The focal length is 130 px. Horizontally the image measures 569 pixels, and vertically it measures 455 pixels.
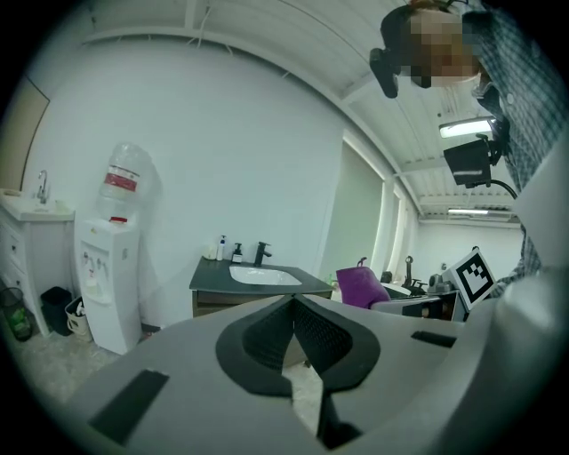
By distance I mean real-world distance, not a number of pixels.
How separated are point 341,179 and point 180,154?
5.840 feet

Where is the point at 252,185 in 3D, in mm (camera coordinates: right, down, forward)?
(-285, -326, 1000)

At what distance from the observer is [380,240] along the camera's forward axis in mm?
2338

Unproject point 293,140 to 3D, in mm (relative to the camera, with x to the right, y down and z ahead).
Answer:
(41, -825, 1154)

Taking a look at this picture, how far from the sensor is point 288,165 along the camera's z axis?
1.140 meters

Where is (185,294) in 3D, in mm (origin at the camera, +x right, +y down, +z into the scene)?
(-759, 495, 774)

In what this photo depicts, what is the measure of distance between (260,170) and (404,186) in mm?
3624

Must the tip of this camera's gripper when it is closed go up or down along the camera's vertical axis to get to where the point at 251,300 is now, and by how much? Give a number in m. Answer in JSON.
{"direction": "down", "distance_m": 0.282}

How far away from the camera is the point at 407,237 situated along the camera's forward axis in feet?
9.984

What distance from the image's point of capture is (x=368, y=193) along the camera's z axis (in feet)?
6.787

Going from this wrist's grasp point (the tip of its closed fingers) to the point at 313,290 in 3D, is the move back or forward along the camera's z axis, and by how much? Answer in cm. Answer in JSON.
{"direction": "forward", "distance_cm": 63.3}

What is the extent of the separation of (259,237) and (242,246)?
14.8cm

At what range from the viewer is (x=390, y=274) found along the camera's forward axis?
8.358ft

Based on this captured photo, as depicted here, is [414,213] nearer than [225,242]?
No

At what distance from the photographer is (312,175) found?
1.277 meters

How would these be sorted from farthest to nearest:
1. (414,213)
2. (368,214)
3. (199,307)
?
(414,213) > (368,214) > (199,307)

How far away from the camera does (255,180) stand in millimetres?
1007

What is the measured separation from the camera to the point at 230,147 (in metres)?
0.897

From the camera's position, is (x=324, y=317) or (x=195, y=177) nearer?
(x=324, y=317)

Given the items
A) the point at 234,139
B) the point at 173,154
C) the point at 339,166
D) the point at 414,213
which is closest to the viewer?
the point at 173,154

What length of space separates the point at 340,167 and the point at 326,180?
21.27 inches

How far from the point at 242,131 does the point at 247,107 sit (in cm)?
28.4

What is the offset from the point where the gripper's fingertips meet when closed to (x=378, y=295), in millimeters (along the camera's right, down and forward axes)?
(132, 55, 66)

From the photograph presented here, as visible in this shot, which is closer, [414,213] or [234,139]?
[234,139]

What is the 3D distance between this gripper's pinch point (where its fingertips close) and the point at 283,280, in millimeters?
935

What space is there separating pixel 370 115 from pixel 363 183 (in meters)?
1.074

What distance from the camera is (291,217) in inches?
46.27
